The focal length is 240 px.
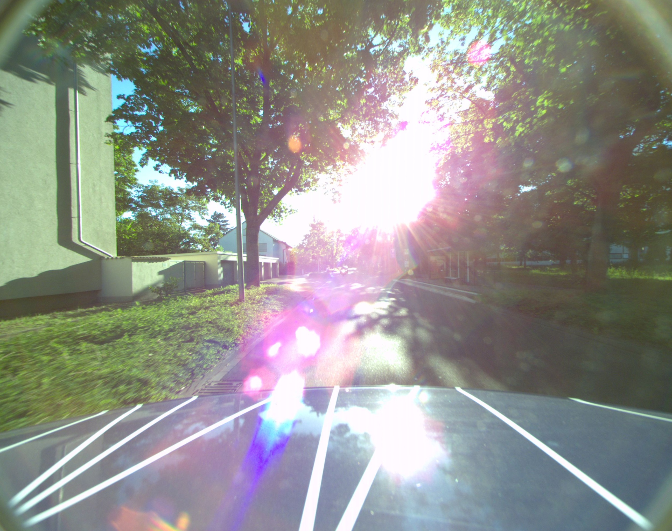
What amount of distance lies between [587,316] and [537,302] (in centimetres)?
195

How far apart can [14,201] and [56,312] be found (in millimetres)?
3940

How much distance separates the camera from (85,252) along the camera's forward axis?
948 cm

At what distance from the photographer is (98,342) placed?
342cm

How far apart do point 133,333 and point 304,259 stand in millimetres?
58769

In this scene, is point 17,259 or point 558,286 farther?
point 558,286

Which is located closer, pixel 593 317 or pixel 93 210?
pixel 593 317

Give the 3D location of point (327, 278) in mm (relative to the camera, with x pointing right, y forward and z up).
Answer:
(-1298, 30214, -1370)

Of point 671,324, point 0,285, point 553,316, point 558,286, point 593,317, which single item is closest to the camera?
point 671,324

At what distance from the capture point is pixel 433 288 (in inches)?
643

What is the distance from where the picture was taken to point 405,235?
84.2ft

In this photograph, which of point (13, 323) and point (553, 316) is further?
point (13, 323)

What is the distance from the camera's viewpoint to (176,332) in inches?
160

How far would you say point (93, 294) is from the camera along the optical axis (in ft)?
32.7

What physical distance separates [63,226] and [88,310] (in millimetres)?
3227

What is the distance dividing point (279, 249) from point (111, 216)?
1363 inches

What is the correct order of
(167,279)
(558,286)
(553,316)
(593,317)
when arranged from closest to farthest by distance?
1. (593,317)
2. (553,316)
3. (167,279)
4. (558,286)

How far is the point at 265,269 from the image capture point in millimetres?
25684

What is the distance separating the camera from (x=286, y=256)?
45.4 m

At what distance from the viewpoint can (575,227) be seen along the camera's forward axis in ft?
36.8

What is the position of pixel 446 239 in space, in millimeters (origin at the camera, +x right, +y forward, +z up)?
(10443, 22633, 2745)

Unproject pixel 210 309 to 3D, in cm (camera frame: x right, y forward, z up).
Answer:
(-313, 580, -102)

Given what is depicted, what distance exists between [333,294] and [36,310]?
11.5 meters
